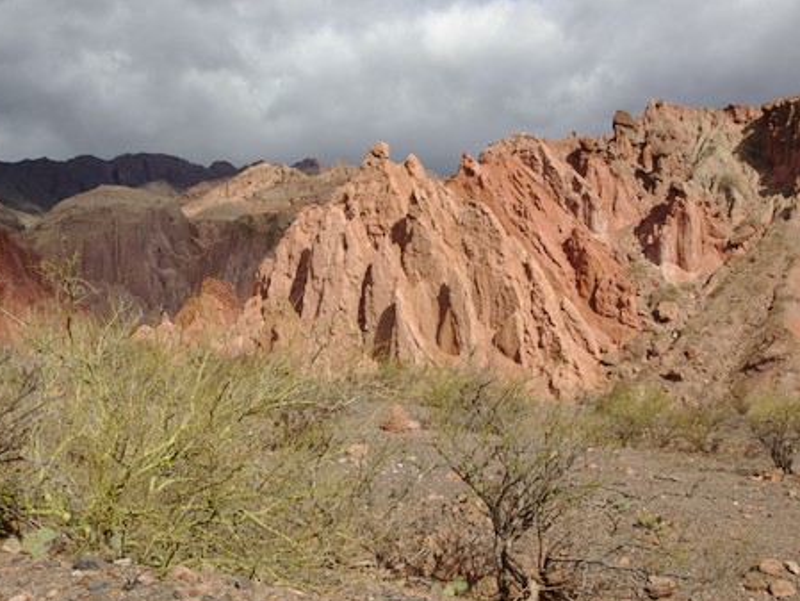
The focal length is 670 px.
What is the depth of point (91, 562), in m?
5.043
